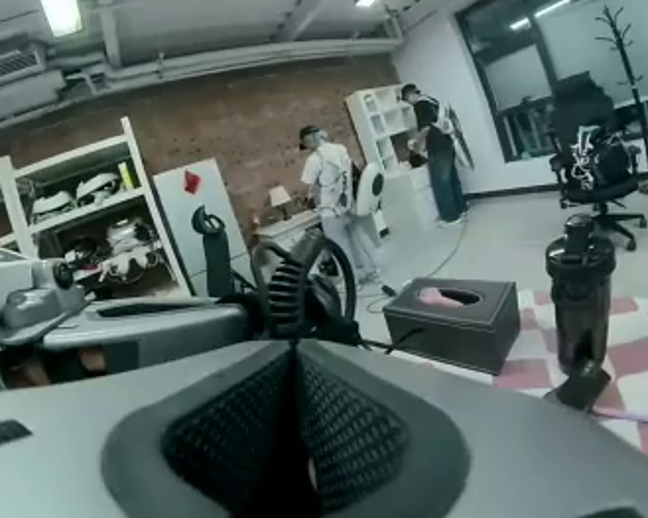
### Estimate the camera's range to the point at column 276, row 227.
3.000 m

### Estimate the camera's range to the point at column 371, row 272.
2.912 m

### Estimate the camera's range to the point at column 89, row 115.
2.208 m

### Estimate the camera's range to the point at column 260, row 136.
3.141 m

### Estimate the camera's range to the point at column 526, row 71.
2.835 m

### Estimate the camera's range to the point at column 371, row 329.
2.208 m

